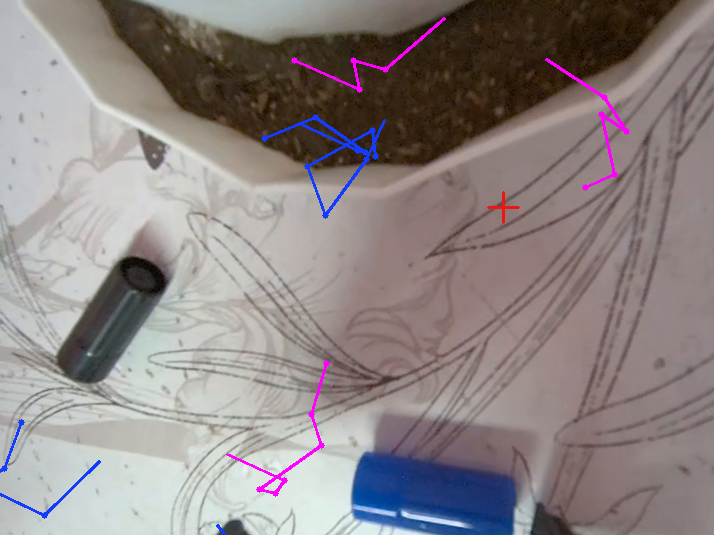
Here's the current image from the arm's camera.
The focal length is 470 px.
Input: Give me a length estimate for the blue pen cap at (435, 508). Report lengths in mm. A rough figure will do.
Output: About 35 millimeters, I think.
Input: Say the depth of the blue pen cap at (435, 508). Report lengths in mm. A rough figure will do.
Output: 99 millimeters.
